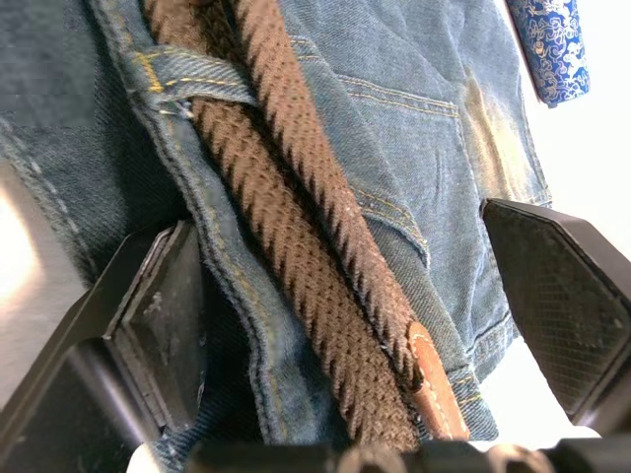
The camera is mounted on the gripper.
What's the camera depth reading for the point at (475, 115)?
The photo places the point at (475, 115) at a depth of 28.3 cm.
By how much does the camera's distance to the point at (490, 431) exceed its distance to the point at (255, 323)?
How much farther the point at (490, 431) is than the point at (255, 323) from the camera: 5.5 cm.
What distance separates the point at (475, 115) from the point at (490, 431)?
In the real scene, the point at (475, 115) and the point at (490, 431) are separated by 22.1 cm, point to point.
Not the pixel distance, the real one: how far is the point at (255, 323) from the point at (423, 352)?
As the crow flies, the point at (255, 323) to the point at (423, 352) is 4.4 cm.
Is the point at (469, 371) at a shallower depth than the point at (423, 352)?
No.
How far into the scene is the point at (425, 343), counting from the camera?
The distance from the camera to the point at (425, 343) is 9.8 cm.
Give the depth of the point at (20, 364) relative to the camera.
Relative to the camera, the point at (20, 364) sits at a depth of 7.1 cm.
Kindly provide the distance between the point at (469, 371) and the point at (20, 364).
The point at (469, 371) and the point at (20, 364) sit about 13.4 cm from each other.
